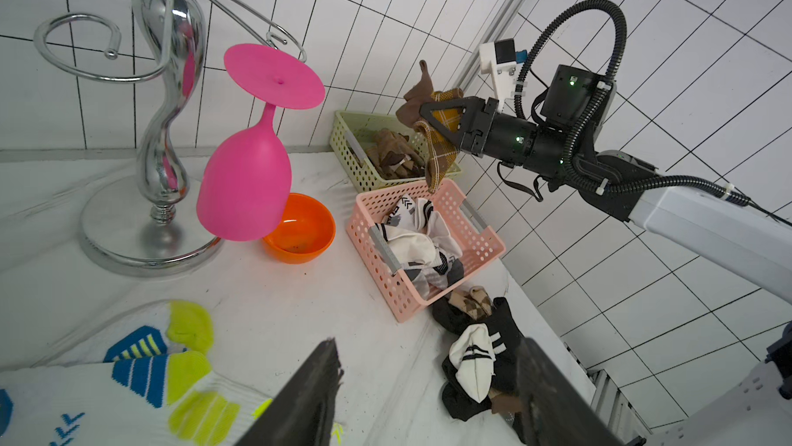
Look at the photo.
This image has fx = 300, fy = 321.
the pink basket at (392,284) horizontal offset from tool tip - left: 40mm
the pink basket at (392,284) z-depth - 474mm
